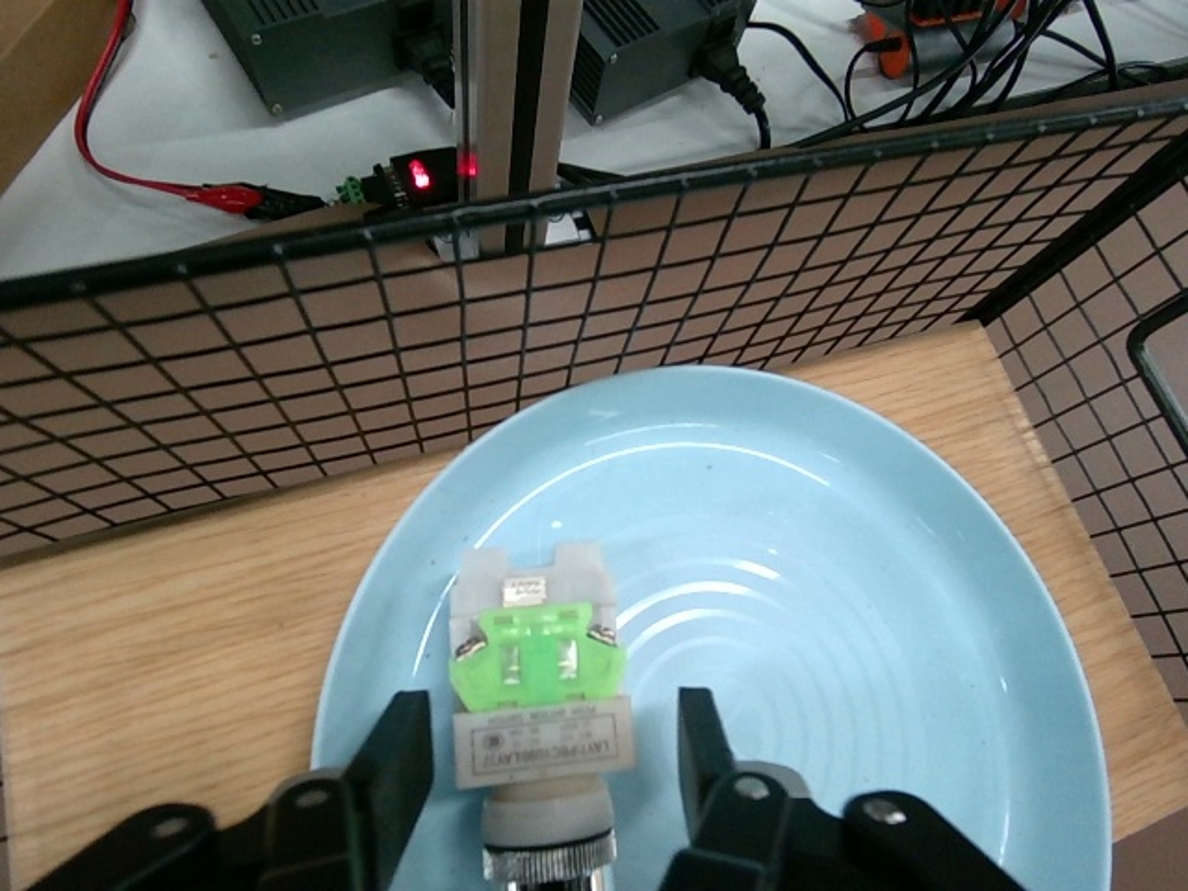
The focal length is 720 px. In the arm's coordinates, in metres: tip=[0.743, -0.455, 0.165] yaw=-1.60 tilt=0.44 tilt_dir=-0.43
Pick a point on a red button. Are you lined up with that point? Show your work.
Red button: pixel (541, 685)
Going straight down, the gripper lands at: (554, 725)
Error right in the picture ~ -0.004 m
Error up in the picture ~ 0.008 m
Picture right, in the arm's axes = (cos(yaw), sin(yaw)) = (cos(-1.60), sin(-1.60)) = (-0.029, -1.000)
Picture up, in the arm's axes = (-sin(yaw), cos(yaw)) = (1.000, -0.029)
Move = error right * picture right + error up * picture up = -0.004 * (-0.029, -1.000) + 0.008 * (1.000, -0.029) = (0.008, 0.004) m
Goal = tip + move = (0.743, -0.455) + (0.008, 0.004) = (0.751, -0.451) m
Distance to move = sqrt(0.008**2 + 0.004**2) = 0.009 m
Lined up (within 0.02 m)? 0.009 < 0.02, so yes
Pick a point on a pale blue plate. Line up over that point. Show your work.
Pale blue plate: pixel (834, 613)
Going straight down, the gripper lands at: (554, 725)
Error right in the picture ~ 0.078 m
Error up in the picture ~ 0.026 m
Picture right, in the arm's axes = (cos(yaw), sin(yaw)) = (cos(-1.60), sin(-1.60)) = (-0.029, -1.000)
Picture up, in the arm's axes = (-sin(yaw), cos(yaw)) = (1.000, -0.029)
Move = error right * picture right + error up * picture up = 0.078 * (-0.029, -1.000) + 0.026 * (1.000, -0.029) = (0.024, -0.079) m
Goal = tip + move = (0.743, -0.455) + (0.024, -0.079) = (0.767, -0.534) m
Distance to move = sqrt(0.024**2 + (-0.079)**2) = 0.083 m
Already lined up (within 0.02 m)? 0.083 >= 0.02, so no
